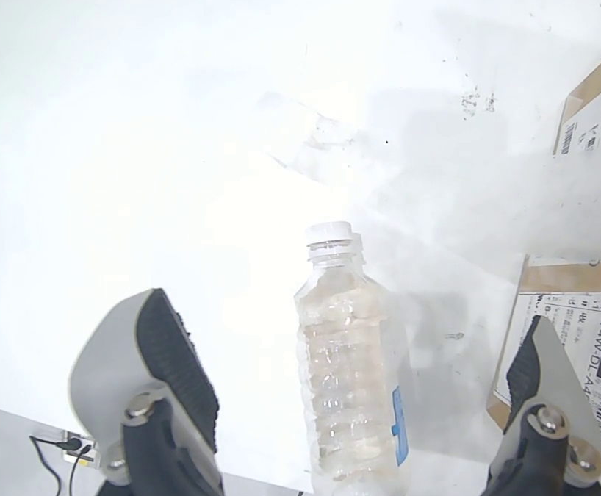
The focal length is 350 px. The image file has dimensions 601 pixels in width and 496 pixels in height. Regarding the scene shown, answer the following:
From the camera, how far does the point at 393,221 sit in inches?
10.02

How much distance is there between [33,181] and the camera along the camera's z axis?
12.19 inches

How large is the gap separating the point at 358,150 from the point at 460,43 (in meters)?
0.10

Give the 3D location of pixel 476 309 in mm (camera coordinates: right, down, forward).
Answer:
(128, 44, 239)

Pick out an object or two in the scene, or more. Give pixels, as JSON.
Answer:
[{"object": "clear plastic bottle", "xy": [345, 387]}]

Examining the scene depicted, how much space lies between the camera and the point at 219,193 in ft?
0.92

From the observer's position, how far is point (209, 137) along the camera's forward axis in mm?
284

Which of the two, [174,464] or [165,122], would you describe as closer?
[174,464]

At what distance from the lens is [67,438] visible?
95.6 centimetres

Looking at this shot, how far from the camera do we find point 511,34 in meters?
0.24

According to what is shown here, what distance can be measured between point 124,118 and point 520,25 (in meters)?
0.30

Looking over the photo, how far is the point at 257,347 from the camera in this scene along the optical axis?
10.62 inches

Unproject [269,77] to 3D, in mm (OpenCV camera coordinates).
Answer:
(-22, -122, 277)

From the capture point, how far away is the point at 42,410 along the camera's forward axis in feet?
0.99

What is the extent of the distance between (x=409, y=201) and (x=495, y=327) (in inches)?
4.42

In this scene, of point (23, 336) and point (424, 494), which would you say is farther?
point (23, 336)

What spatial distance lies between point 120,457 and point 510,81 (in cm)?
30.1
